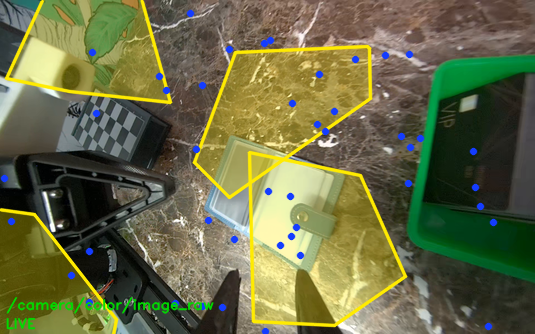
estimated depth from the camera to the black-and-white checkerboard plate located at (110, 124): 35.3 cm
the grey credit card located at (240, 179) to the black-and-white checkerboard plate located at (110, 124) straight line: 30.0 cm
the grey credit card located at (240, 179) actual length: 9.0 cm
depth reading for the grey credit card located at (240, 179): 23.9 cm
